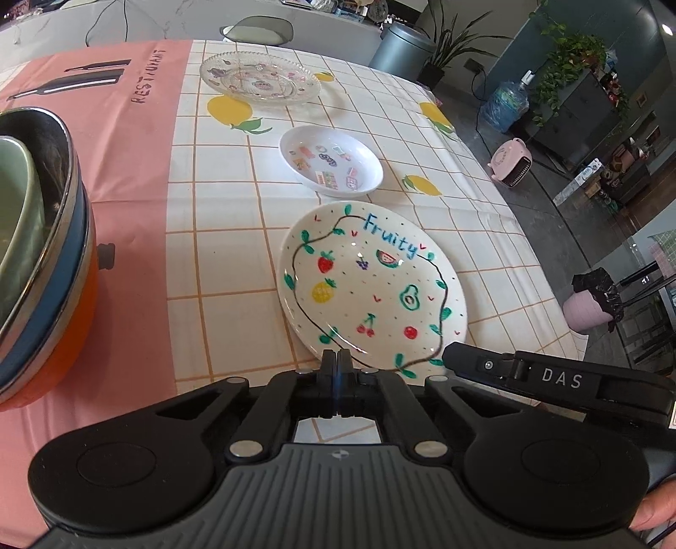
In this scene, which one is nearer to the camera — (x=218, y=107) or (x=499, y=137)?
(x=218, y=107)

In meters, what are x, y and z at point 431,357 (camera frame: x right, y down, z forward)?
(0.063, 0.052, 0.206)

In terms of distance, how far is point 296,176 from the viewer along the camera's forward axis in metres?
0.234

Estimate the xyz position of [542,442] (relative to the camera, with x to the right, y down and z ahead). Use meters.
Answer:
(0.046, 0.037, 0.054)

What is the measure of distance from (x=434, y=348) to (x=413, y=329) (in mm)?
21

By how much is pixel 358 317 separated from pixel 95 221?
19.4 centimetres

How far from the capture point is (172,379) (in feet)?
0.477

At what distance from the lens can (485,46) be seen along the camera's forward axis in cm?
155.4

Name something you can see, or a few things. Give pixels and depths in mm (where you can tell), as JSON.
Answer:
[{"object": "pink heater", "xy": [511, 165], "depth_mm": 1313}, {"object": "clear glass plate", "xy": [260, 78]}, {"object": "chair", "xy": [257, 30], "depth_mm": 879}, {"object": "white sticker bowl", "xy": [332, 162], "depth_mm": 275}, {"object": "pink bin", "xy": [592, 304], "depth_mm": 927}]

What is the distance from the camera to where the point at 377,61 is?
1251mm

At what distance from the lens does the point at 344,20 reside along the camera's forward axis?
111.6 centimetres

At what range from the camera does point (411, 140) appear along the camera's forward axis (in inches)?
14.81

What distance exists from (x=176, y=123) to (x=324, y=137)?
0.145 m

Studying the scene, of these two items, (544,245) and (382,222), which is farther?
(544,245)

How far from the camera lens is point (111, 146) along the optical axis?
197mm

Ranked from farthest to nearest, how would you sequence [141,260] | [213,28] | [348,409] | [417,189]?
[213,28] > [417,189] > [141,260] > [348,409]

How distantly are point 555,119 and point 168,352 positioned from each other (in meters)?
2.921

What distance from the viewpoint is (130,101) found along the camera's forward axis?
9.05 inches
